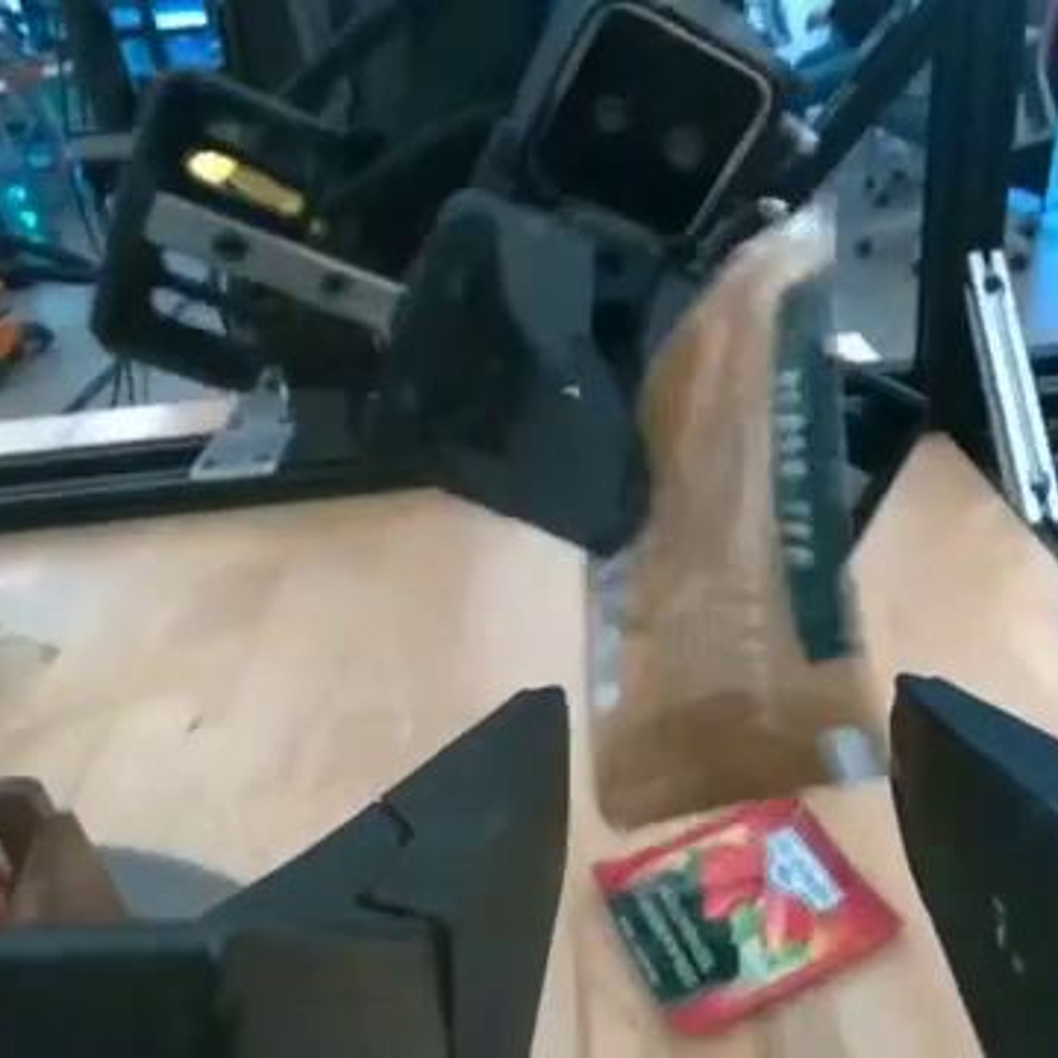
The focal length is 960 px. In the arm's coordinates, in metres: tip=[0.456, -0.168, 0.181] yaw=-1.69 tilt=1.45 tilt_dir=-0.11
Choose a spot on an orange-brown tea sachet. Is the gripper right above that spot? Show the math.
Orange-brown tea sachet: at (709, 559)
Where the gripper would land: (722, 704)
Offset right in the image ≈ 0.000 m
Offset up in the image ≈ 0.017 m
Image right, in the arm's axes = (cos(yaw), sin(yaw)) = (cos(-1.69), sin(-1.69)) = (-0.119, -0.993)
Image up, in the arm's axes = (-sin(yaw), cos(yaw)) = (0.993, -0.119)
Move = offset right × image right + offset up × image up = 0.000 × (-0.119, -0.993) + 0.017 × (0.993, -0.119) = (0.017, -0.002) m
Target = tip + move = (0.456, -0.168) + (0.017, -0.002) = (0.473, -0.170) m
Length of the move = √(0.017² + (-0.002)²) = 0.017 m
Lined up (within 0.02 m)? 0.017 < 0.02, so yes
